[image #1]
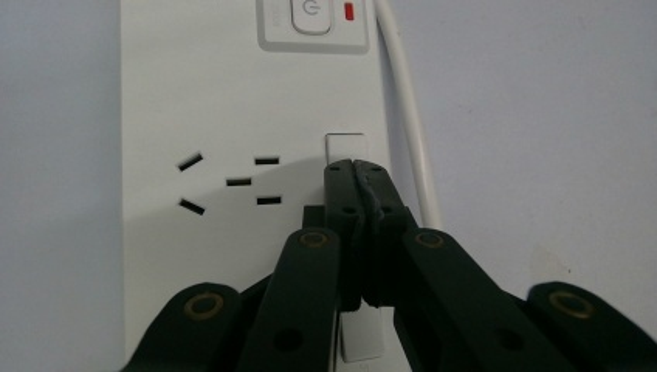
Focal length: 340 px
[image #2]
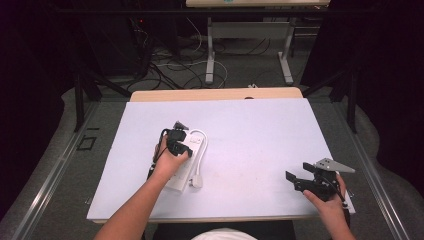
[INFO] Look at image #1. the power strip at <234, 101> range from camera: 4.3 inches
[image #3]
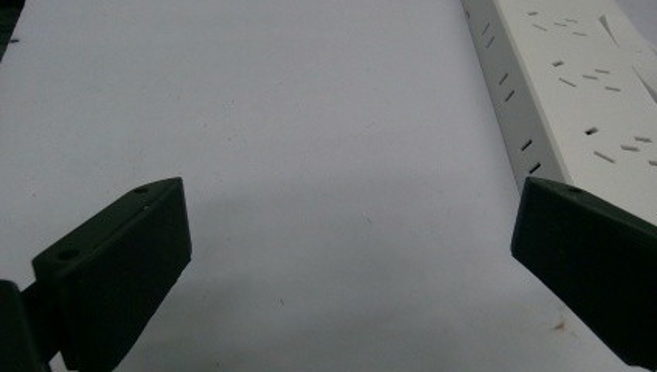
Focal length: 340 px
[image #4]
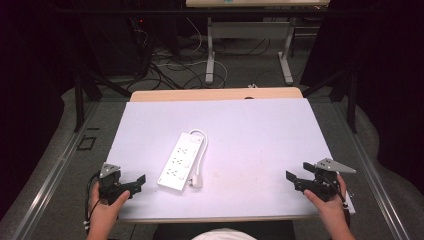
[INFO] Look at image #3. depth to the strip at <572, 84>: 6.2 inches
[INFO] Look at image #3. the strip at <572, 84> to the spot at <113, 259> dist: 7.5 inches
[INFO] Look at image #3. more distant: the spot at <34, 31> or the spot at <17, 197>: the spot at <34, 31>
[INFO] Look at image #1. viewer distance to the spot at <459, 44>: 6.2 inches
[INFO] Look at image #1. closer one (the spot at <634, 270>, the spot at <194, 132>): the spot at <194, 132>
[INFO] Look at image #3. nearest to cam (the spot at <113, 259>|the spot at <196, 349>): the spot at <113, 259>
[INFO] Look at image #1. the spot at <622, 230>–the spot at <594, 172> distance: 1.2 inches
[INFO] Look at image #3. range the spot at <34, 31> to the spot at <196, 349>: 6.7 inches
